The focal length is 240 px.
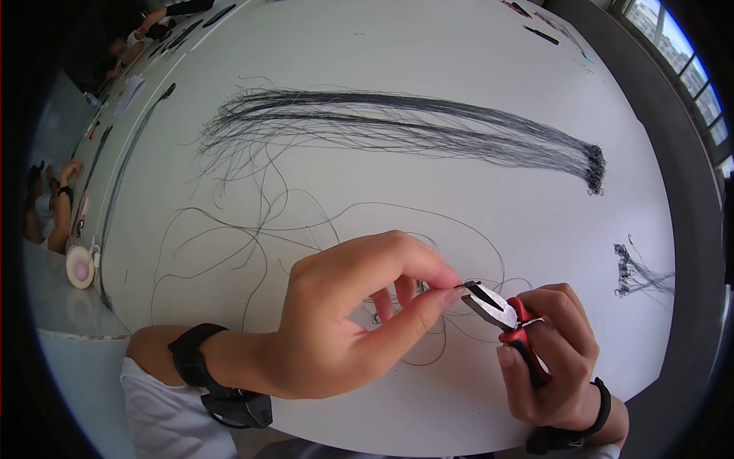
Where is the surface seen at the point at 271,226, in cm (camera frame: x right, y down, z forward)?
(-9.8, -0.4, 19.2)

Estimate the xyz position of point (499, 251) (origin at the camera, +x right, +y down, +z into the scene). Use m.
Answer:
(0.102, 0.017, 0.187)

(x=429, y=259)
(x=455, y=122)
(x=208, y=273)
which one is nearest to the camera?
(x=429, y=259)

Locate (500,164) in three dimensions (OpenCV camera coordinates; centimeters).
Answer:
(11.7, -6.7, 20.5)

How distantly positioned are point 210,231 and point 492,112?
327 millimetres

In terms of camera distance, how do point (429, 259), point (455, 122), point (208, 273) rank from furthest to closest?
point (455, 122) → point (208, 273) → point (429, 259)

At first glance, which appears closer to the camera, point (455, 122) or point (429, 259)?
point (429, 259)

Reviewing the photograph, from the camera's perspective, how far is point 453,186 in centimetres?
19.9

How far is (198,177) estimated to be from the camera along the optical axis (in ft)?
0.673

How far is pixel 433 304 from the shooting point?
0.104 meters

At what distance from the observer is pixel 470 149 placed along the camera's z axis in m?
0.208

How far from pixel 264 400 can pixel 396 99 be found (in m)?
0.313

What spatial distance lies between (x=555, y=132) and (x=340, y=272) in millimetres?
303

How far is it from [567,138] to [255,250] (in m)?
0.380

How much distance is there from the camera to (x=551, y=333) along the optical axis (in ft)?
0.326

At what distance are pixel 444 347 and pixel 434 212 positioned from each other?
0.114 meters

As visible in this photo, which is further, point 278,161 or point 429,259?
point 278,161

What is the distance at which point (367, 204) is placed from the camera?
0.197 m

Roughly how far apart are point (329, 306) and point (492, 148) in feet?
0.697

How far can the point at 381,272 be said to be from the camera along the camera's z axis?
0.295 feet

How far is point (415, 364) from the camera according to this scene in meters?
0.166

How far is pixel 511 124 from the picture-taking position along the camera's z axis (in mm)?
218
